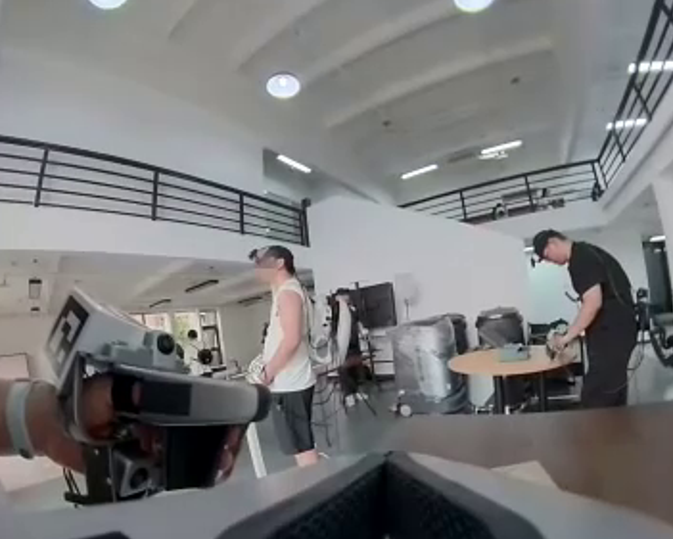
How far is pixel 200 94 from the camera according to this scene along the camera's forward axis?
15.723ft

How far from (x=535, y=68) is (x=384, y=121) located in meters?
3.512

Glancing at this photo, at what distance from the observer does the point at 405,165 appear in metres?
8.311

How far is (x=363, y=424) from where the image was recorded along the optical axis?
112.53 inches

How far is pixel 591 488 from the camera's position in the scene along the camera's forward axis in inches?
13.71

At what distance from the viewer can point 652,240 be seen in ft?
13.930

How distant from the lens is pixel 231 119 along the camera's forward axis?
527.2cm

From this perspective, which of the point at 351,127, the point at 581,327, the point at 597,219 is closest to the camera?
the point at 581,327

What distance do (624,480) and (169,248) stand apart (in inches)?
179.18

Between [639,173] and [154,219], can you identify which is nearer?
[639,173]

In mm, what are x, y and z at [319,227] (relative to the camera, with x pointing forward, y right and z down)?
(5857, -347, -841)

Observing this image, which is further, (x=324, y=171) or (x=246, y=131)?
(x=324, y=171)

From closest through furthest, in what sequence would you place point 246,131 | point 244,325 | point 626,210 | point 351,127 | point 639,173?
point 639,173 → point 626,210 → point 246,131 → point 351,127 → point 244,325

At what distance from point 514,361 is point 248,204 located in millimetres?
4813

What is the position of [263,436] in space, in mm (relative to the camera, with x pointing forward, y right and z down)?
(3027, -904, 1893)

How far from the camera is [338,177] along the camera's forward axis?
24.733ft

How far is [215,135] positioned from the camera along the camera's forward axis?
5.019 meters

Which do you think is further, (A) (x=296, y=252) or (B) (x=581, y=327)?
(A) (x=296, y=252)

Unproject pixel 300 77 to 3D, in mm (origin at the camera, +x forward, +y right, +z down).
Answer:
(5435, -808, -3800)

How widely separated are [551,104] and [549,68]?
114.4cm

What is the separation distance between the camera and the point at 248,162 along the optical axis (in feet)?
18.054

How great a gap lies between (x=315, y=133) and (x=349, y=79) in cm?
164.1

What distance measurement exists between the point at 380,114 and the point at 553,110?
412.1 centimetres
